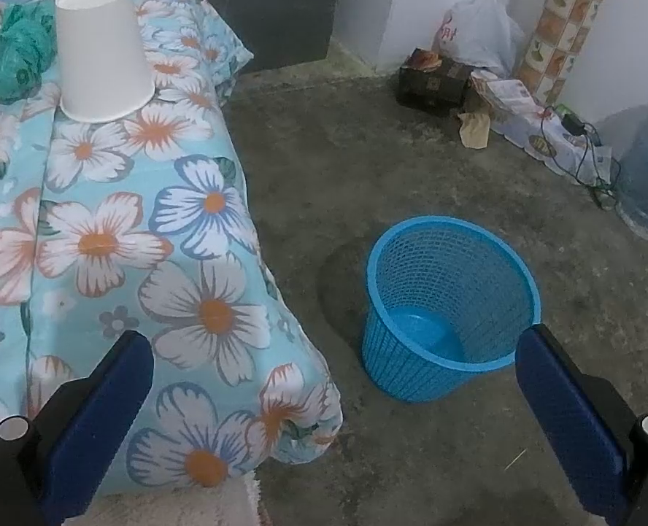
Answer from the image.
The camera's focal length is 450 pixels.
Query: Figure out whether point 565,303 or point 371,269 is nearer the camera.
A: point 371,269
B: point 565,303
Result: A
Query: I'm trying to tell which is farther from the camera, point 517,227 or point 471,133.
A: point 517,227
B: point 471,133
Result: B
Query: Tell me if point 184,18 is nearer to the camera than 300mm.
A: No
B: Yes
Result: A
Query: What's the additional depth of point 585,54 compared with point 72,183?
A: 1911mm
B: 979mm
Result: B
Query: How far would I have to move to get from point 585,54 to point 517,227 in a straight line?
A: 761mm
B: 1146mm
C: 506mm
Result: A
